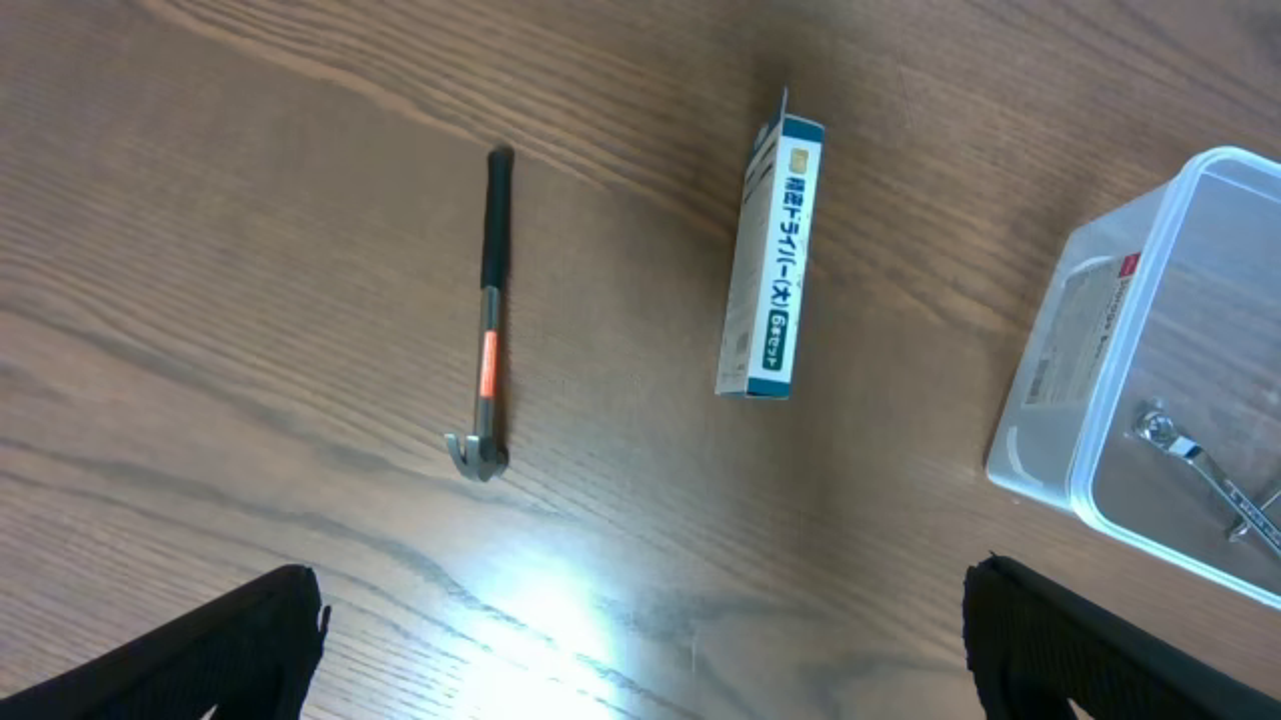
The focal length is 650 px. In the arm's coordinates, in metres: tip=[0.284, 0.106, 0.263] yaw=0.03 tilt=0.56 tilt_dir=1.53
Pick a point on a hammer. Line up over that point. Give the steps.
Hammer: at (477, 459)
Where the gripper would land: (622, 468)
Error right in the picture ~ -0.073 m
Error up in the picture ~ 0.007 m
Picture right, in the arm's axes = (cos(yaw), sin(yaw)) = (cos(0.03), sin(0.03)) = (1.000, 0.030)
Picture up, in the arm's axes = (-sin(yaw), cos(yaw)) = (-0.030, 1.000)
Move = error right * picture right + error up * picture up = -0.073 * (1.000, 0.030) + 0.007 * (-0.030, 1.000) = (-0.073, 0.005) m
Target = tip + move = (0.284, 0.106) + (-0.073, 0.005) = (0.211, 0.111) m
Distance to move = sqrt((-0.073)**2 + 0.005**2) = 0.073 m
Lined up before moving (within 0.02 m)? 0.073 >= 0.02, so no
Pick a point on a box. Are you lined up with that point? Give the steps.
Box: at (781, 179)
Where the gripper would land: (622, 468)
Error right in the picture ~ 0.072 m
Error up in the picture ~ 0.140 m
Picture right, in the arm's axes = (cos(yaw), sin(yaw)) = (cos(0.03), sin(0.03)) = (1.000, 0.030)
Picture up, in the arm's axes = (-sin(yaw), cos(yaw)) = (-0.030, 1.000)
Move = error right * picture right + error up * picture up = 0.072 * (1.000, 0.030) + 0.140 * (-0.030, 1.000) = (0.068, 0.142) m
Target = tip + move = (0.284, 0.106) + (0.068, 0.142) = (0.352, 0.248) m
Distance to move = sqrt(0.068**2 + 0.142**2) = 0.157 m
Lined up (within 0.02 m)? 0.157 >= 0.02, so no
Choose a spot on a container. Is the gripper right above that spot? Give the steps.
Container: at (1167, 361)
Where the gripper would land: (622, 468)
Error right in the picture ~ 0.324 m
Error up in the picture ~ 0.065 m
Picture right, in the arm's axes = (cos(yaw), sin(yaw)) = (cos(0.03), sin(0.03)) = (1.000, 0.030)
Picture up, in the arm's axes = (-sin(yaw), cos(yaw)) = (-0.030, 1.000)
Move = error right * picture right + error up * picture up = 0.324 * (1.000, 0.030) + 0.065 * (-0.030, 1.000) = (0.322, 0.075) m
Target = tip + move = (0.284, 0.106) + (0.322, 0.075) = (0.606, 0.181) m
Distance to move = sqrt(0.322**2 + 0.075**2) = 0.331 m
Lined up (within 0.02 m)? 0.331 >= 0.02, so no
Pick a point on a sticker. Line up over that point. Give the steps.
Sticker: at (1095, 289)
Where the gripper would land: (622, 468)
Error right in the picture ~ 0.247 m
Error up in the picture ~ 0.098 m
Picture right, in the arm's axes = (cos(yaw), sin(yaw)) = (cos(0.03), sin(0.03)) = (1.000, 0.030)
Picture up, in the arm's axes = (-sin(yaw), cos(yaw)) = (-0.030, 1.000)
Move = error right * picture right + error up * picture up = 0.247 * (1.000, 0.030) + 0.098 * (-0.030, 1.000) = (0.244, 0.105) m
Target = tip + move = (0.284, 0.106) + (0.244, 0.105) = (0.528, 0.211) m
Distance to move = sqrt(0.244**2 + 0.105**2) = 0.266 m
Lined up before moving (within 0.02 m)? 0.266 >= 0.02, so no
